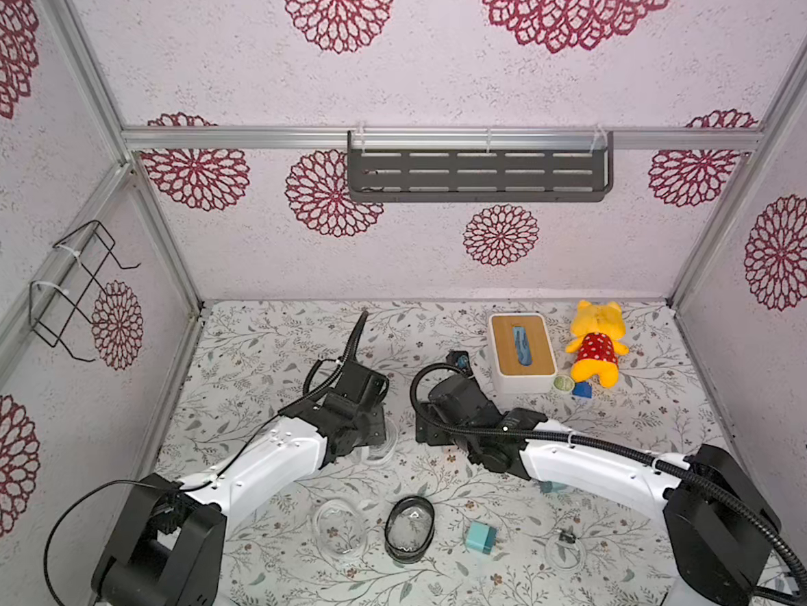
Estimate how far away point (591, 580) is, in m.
0.84
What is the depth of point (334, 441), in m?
0.64
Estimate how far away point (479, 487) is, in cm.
94.0
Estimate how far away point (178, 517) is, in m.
0.48
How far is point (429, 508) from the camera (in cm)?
88.1
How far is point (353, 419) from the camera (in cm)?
70.8
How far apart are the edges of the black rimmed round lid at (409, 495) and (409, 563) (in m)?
0.11
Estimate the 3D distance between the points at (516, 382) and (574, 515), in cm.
27.8
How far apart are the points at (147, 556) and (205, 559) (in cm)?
6.6
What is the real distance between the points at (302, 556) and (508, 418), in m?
0.45
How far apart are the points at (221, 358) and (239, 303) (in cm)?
17.0
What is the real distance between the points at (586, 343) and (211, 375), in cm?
81.0
